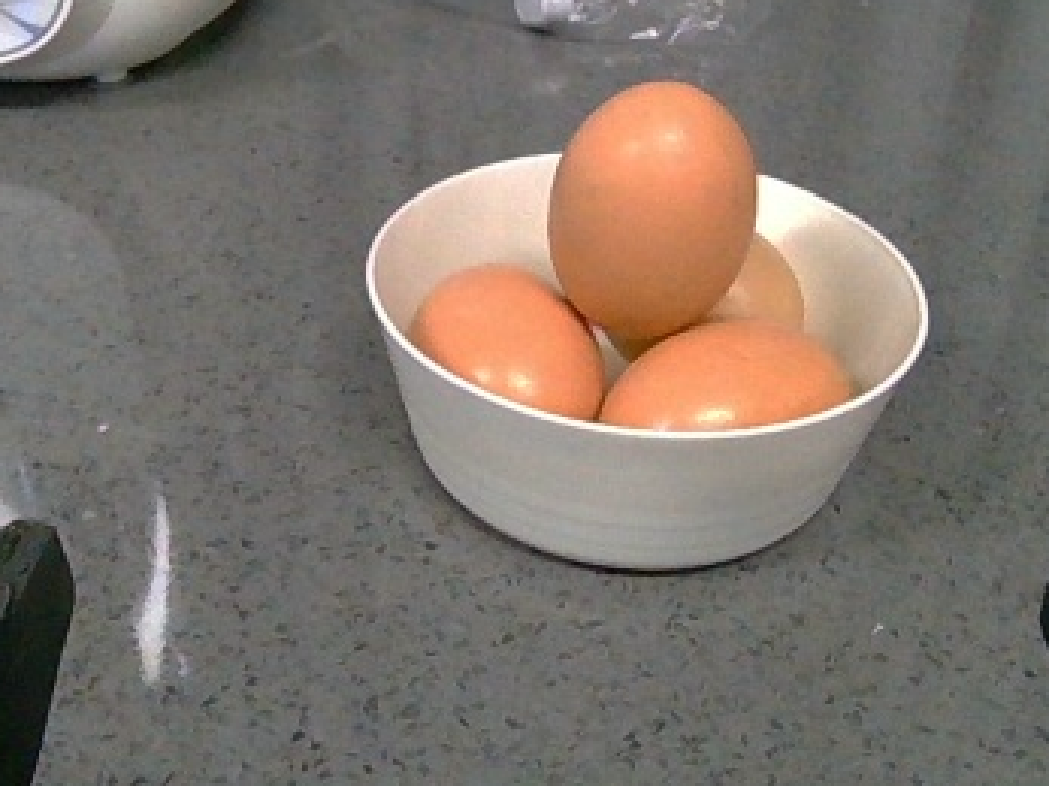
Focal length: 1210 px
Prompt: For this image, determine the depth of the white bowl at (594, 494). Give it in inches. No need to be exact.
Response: Looks like 9 inches.

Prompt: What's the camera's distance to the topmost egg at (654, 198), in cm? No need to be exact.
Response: Roughly 24 centimetres from the viewpoint.

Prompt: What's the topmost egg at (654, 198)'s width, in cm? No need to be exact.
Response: Somewhere near 4 centimetres.

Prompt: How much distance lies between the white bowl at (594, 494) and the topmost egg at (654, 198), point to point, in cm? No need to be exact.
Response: Roughly 6 centimetres.

